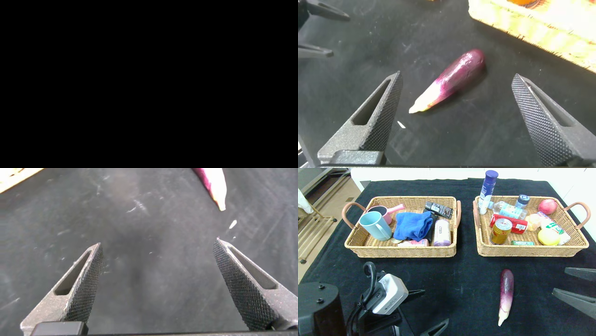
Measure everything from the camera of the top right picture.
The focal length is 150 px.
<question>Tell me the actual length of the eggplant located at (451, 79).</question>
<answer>0.164 m</answer>
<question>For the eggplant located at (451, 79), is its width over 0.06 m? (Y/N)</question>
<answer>N</answer>
